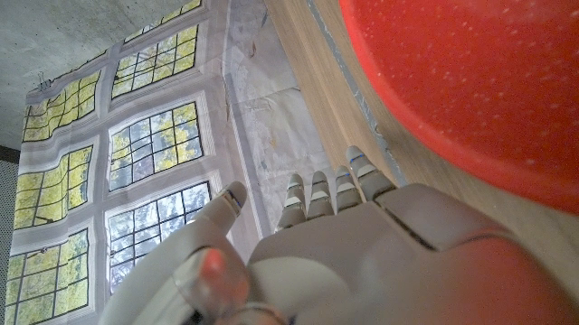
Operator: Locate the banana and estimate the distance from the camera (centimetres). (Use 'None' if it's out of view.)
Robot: None
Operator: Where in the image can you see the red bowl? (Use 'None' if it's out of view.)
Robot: x=470, y=82
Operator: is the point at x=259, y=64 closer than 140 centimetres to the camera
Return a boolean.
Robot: True
